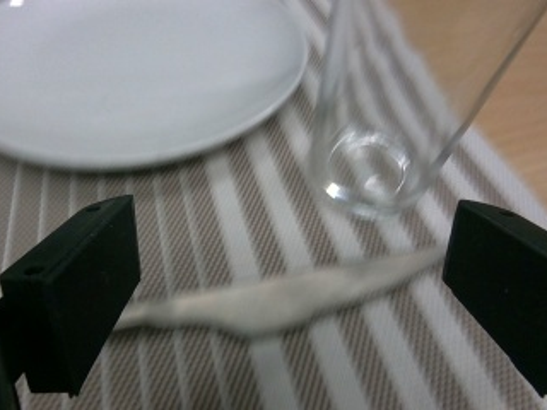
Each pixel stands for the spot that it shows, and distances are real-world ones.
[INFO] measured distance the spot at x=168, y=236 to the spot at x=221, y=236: 2 centimetres
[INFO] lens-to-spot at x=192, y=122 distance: 20 centimetres
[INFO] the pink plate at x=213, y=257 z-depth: not found
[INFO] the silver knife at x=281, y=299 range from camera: 14 centimetres
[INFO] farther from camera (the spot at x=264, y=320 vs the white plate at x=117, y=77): the white plate at x=117, y=77
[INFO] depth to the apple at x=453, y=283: not in view
